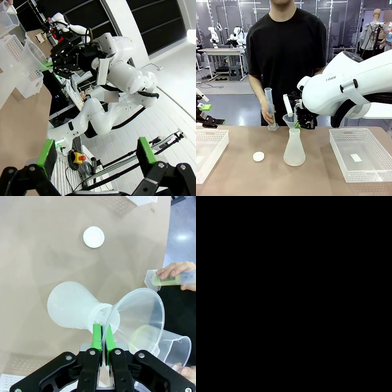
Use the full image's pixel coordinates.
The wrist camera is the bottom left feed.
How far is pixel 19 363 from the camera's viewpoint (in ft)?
0.944

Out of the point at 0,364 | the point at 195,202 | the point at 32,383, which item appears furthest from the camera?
the point at 195,202

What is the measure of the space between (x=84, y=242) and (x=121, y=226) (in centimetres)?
12.9

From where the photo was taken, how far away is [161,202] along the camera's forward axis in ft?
1.565

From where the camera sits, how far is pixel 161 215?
477 millimetres

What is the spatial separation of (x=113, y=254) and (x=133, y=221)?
0.461 ft

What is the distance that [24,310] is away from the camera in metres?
0.291

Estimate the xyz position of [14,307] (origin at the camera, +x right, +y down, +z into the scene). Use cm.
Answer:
(-17.8, 2.8, 28.1)

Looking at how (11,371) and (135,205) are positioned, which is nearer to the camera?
(11,371)

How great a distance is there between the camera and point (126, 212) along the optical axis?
1.308 feet

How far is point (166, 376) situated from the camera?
0.072 meters

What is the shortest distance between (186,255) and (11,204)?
2.439 m

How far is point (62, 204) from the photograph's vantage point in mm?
309

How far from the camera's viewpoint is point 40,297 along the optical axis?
0.306 meters

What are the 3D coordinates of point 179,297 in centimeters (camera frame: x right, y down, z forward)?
(27.6, 1.1, 44.8)

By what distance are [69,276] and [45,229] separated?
4.85 inches

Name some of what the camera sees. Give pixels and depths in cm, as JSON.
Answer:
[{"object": "funnel", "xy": [141, 310], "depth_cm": 17.2}]

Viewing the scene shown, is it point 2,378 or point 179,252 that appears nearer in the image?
point 2,378
